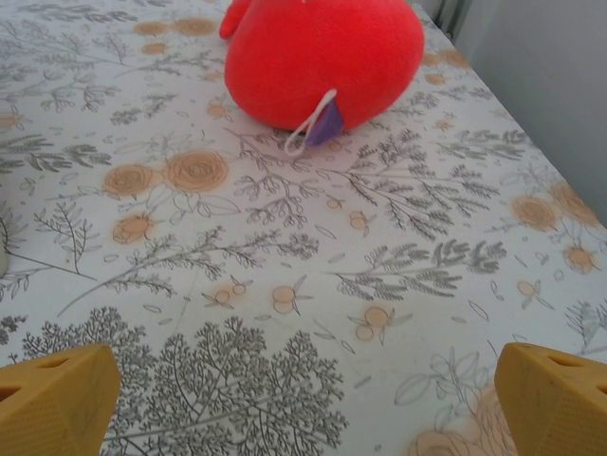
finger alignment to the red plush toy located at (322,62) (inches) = 0.4 right, then 2.5 up
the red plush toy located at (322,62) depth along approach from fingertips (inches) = 6.1
